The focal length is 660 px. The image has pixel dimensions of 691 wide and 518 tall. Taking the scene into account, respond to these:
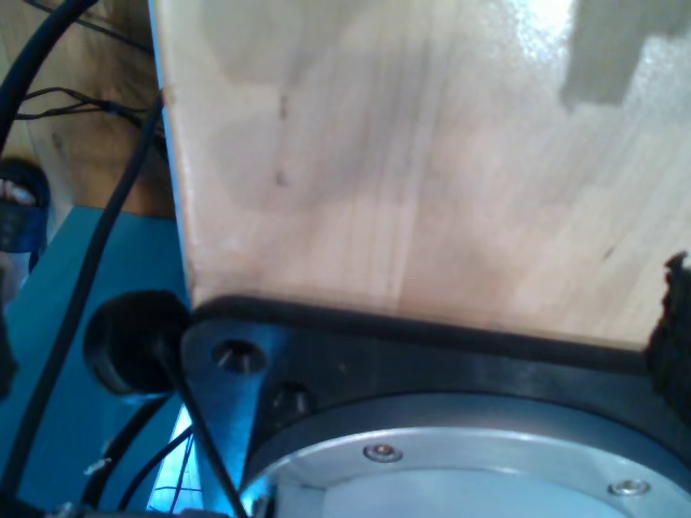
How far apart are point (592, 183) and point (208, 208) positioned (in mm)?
64

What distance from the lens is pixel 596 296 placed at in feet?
0.395

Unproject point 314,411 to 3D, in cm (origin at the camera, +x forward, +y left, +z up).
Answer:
(14.6, 0.6, -3.3)

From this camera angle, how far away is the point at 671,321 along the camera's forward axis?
0.126 metres

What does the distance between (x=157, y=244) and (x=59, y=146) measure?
233mm

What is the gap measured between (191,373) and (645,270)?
93mm

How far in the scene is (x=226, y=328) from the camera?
132 mm

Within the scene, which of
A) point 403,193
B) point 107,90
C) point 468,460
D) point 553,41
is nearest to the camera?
point 553,41

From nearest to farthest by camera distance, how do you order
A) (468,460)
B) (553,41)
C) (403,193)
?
(553,41) → (403,193) → (468,460)

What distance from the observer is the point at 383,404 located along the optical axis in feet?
0.452

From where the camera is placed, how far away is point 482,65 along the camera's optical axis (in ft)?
0.302

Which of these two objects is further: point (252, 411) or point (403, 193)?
point (252, 411)

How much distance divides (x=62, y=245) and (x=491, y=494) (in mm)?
1041

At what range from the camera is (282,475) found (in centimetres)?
15.3

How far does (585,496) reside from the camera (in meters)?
0.143

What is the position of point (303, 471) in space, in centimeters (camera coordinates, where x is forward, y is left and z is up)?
(15.1, 0.9, -4.8)

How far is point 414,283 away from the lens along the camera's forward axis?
0.406 feet

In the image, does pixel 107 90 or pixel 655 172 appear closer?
pixel 655 172

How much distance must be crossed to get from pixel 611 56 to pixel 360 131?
1.44 inches

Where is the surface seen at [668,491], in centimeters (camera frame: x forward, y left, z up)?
(14.3, -7.0, -4.9)

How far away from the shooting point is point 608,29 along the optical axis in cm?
8.7

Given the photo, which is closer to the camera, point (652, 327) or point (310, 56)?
point (310, 56)

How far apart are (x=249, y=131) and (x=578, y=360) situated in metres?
0.076
